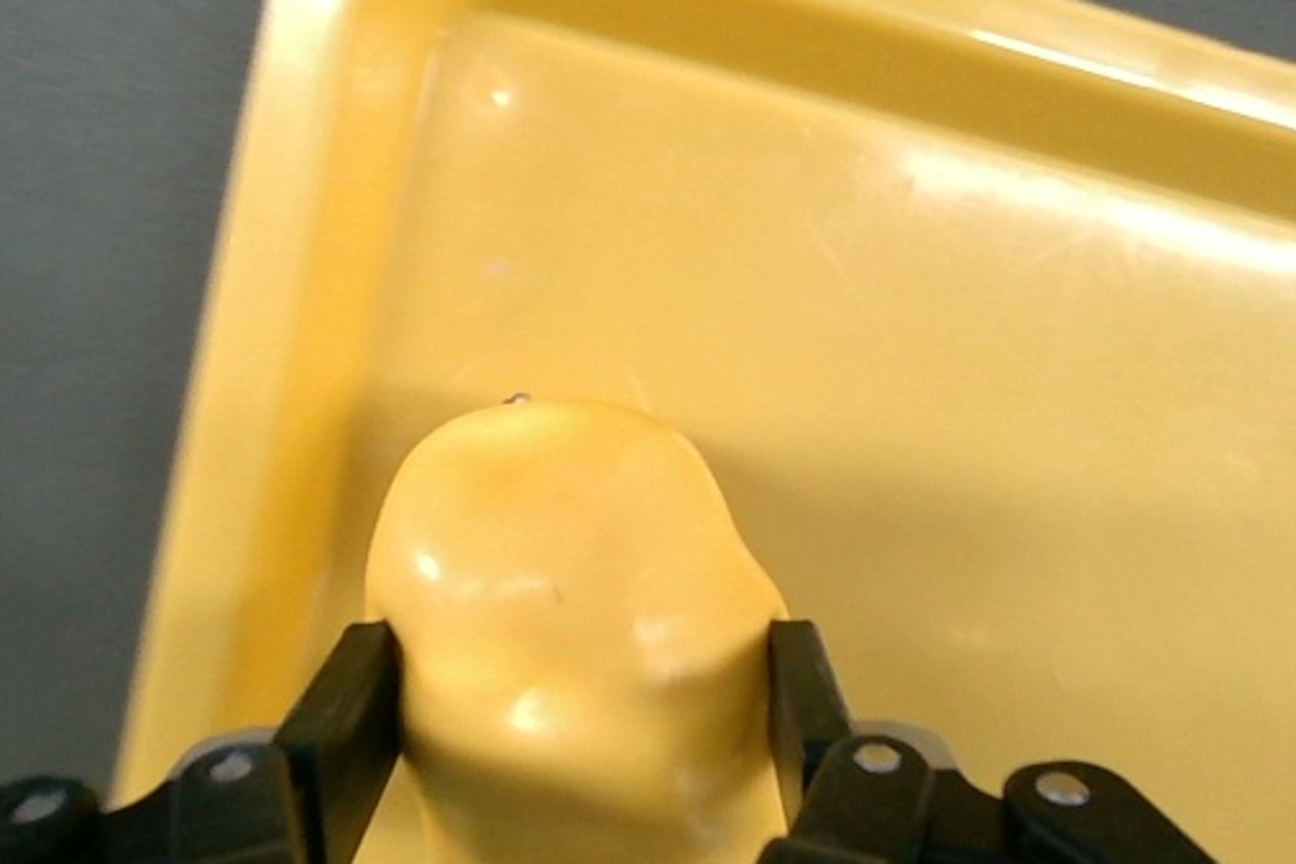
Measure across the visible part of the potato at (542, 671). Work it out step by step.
Real span ≈ 5.4 cm
Endpoints: (401, 675), (764, 665)
Span in the image = √((764 − 401)² + (675 − 665)²) = 363 px
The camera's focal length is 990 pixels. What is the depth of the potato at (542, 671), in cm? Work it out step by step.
Distance from the camera = focal length × real span / span in the image = 990 × 5.4 / 363 = 14.7 cm
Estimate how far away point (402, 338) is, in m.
0.208
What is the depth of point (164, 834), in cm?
10.8
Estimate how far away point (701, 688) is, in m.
0.142
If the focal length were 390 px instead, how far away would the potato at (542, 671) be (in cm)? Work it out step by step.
Distance from the camera = focal length × real span / span in the image = 390 × 5.4 / 363 = 5.8 cm
